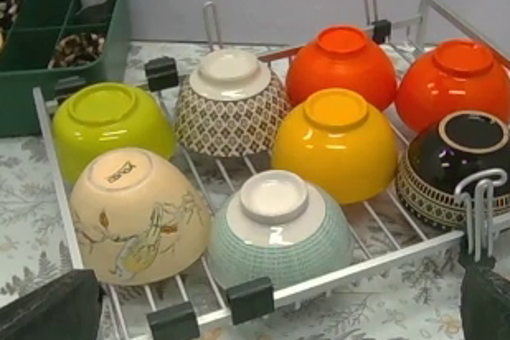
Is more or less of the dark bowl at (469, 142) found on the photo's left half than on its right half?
Less.
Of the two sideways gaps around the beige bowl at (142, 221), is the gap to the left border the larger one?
No.
